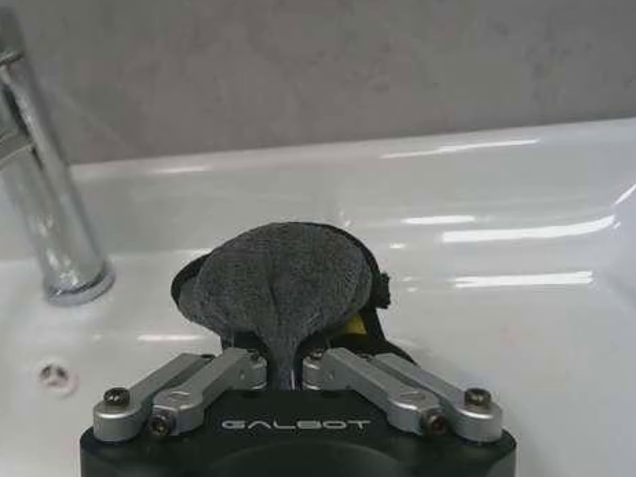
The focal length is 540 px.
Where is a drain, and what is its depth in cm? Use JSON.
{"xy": [57, 377], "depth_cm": 34.4}
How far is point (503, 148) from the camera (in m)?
0.354
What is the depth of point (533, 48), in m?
0.341
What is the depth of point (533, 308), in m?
0.311
